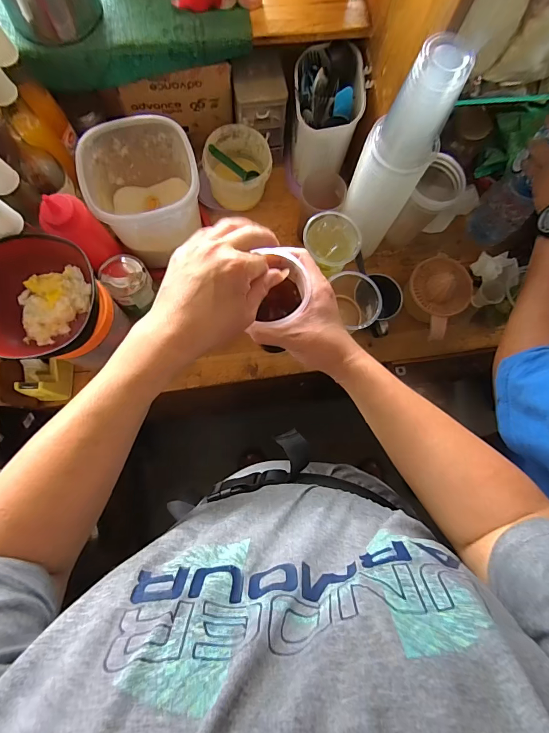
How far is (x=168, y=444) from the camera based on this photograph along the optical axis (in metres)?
1.523

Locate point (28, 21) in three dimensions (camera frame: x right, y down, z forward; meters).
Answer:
(-0.343, -0.481, 0.521)

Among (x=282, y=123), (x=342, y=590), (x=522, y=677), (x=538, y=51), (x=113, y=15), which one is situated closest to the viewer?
(x=522, y=677)

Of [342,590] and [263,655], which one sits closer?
[263,655]

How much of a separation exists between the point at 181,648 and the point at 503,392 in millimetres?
467

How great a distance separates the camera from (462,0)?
38.2cm

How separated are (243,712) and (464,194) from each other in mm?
839

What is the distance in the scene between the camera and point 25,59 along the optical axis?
1.728 feet

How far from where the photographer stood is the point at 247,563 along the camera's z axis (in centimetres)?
26.5

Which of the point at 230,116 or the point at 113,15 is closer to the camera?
the point at 113,15

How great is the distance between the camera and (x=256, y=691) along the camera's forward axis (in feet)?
0.594

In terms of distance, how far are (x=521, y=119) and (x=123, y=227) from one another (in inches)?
30.19

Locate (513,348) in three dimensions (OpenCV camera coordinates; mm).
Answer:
(331, -25, 517)

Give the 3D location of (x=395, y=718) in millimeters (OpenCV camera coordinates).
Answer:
(51, 148, 157)

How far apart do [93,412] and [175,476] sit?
1314 millimetres

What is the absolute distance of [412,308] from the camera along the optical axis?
67.5cm

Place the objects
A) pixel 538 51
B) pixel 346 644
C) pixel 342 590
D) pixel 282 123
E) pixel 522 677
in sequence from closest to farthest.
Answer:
pixel 522 677
pixel 346 644
pixel 342 590
pixel 538 51
pixel 282 123

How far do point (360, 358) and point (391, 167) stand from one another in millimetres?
301

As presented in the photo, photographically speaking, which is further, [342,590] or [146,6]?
[146,6]

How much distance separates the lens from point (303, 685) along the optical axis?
0.571 ft

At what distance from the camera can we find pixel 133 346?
1.024 ft

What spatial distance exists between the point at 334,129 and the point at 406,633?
0.679m

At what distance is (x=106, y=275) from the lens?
603 millimetres
